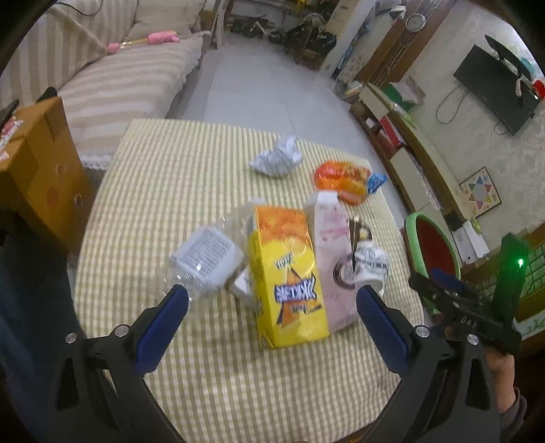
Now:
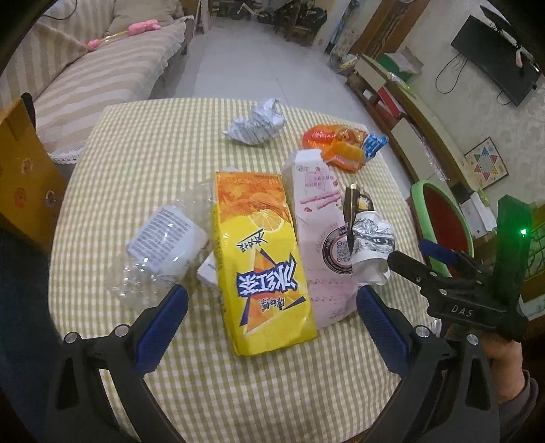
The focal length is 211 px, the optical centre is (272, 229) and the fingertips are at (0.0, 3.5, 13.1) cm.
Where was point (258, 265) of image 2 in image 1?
[289, 279]
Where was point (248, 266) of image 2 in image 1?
[283, 280]
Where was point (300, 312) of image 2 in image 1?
[318, 317]
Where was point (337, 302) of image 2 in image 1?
[342, 312]
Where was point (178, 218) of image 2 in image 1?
[221, 239]
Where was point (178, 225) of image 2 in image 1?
[221, 244]
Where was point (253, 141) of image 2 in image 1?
[274, 174]
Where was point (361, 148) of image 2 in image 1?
[365, 185]
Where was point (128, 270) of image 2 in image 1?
[179, 279]
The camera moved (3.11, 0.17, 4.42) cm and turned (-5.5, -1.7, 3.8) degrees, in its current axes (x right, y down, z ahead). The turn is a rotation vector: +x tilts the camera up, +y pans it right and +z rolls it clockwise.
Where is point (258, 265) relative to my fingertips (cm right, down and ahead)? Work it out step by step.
Same point in image 1: (289, 279)
Lens distortion: small
Corrected for the turn = (289, 279) rotated by (5.5, 1.7, -3.8) degrees = (298, 257)
Disparity in x = 298 - 258 = 40 px
Pixels from centre = 298 - 272 = 26 px
Depth = (focal length * move right - pixels from centre * move ahead) / disparity = (211 * 3.11 - 26 * 4.42) / 40 = (656.21 - 114.92) / 40 = 541.29 / 40 = 13.5 cm
Right of the camera = (x - centre x) * depth / focal length = (258 - 272) * 13.5 / 211 = -0.9 cm
Down from the camera = (y - centre y) * depth / focal length = (265 - 229) * 13.5 / 211 = 2.3 cm
From the fingertips = (right, down, depth) - fingertips = (-0.9, 2.3, 13.5) - (0.0, 3.5, 13.1) = (-0.9, -1.2, 0.4) cm
Between the fingers? maybe
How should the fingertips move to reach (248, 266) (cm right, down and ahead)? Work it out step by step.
Same point in image 1: (283, 280)
Lens distortion: small
Corrected for the turn = (283, 280) rotated by (5.5, 1.7, -3.8) degrees = (292, 258)
Disparity in x = 292 - 248 = 44 px
Pixels from centre = 292 - 272 = 20 px
Depth = (focal length * move right - pixels from centre * move ahead) / disparity = (211 * 3.11 - 20 * 4.42) / 44 = (656.21 - 88.4) / 44 = 567.81 / 44 = 12.9 cm
Right of the camera = (x - centre x) * depth / focal length = (248 - 272) * 12.9 / 211 = -1.5 cm
Down from the camera = (y - centre y) * depth / focal length = (266 - 229) * 12.9 / 211 = 2.3 cm
From the fingertips = (right, down, depth) - fingertips = (-1.5, 2.3, 12.9) - (0.0, 3.5, 13.1) = (-1.5, -1.2, -0.2) cm
Between the fingers? maybe
